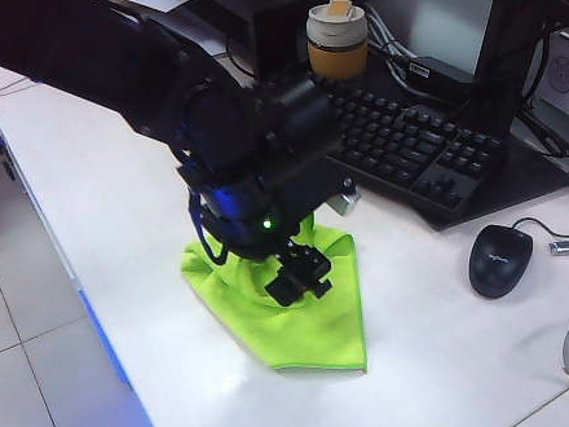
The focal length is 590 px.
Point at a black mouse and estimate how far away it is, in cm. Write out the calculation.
Position in the image: (503, 249)
Opposite edges: (472, 249), (522, 274)
Apparent size = sqrt((522 - 472)**2 + (274 - 249)**2) = 56 px
Physical size ~ 5.8 cm
Depth = focal length * physical size / apparent size = 590 * 5.8 / 56 = 61.1 cm
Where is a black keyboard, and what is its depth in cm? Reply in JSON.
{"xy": [407, 154], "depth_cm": 72.4}
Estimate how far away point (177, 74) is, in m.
0.360
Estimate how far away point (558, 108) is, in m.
0.746
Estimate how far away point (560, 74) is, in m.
0.720
